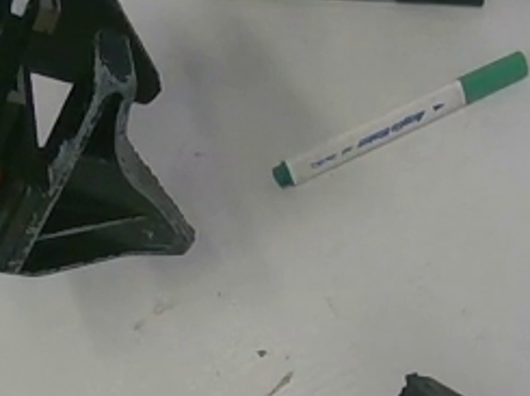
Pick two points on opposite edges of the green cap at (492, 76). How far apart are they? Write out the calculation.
True span ≈ 3.0 cm
Edges: (464, 90), (527, 61)
Span in the image = √((527 - 464)² + (90 - 61)²) = 69 px
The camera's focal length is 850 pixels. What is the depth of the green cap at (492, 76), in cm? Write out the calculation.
Distance from the camera = focal length · true span / span in the image = 850 · 3.0 / 69 = 37.0 cm
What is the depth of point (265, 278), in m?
0.380
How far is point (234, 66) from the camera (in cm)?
43.1
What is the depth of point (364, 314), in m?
0.359
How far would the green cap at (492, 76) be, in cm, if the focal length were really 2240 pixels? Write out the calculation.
Distance from the camera = focal length · true span / span in the image = 2240 · 3.0 / 69 = 97.4 cm
